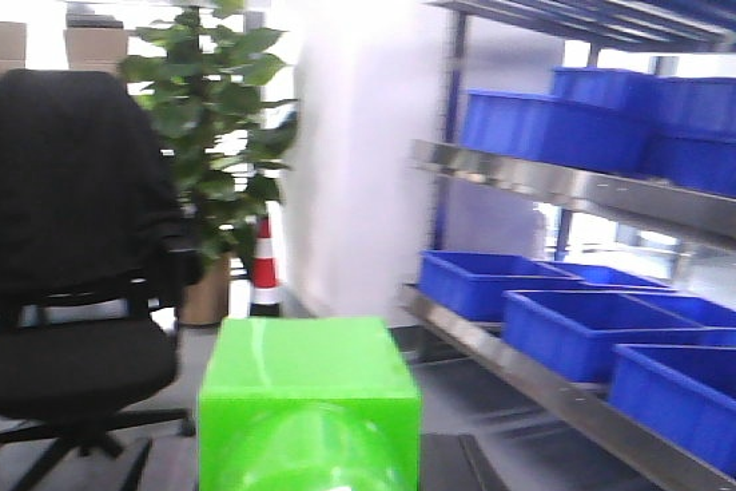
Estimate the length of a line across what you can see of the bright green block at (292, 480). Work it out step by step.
Actual size: about 3.0 cm
Opposite edges: (198, 480), (418, 480)
Apparent size = 418 - 198 = 220 px
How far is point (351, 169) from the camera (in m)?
2.300
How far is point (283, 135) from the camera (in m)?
2.674
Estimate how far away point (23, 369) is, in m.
1.554
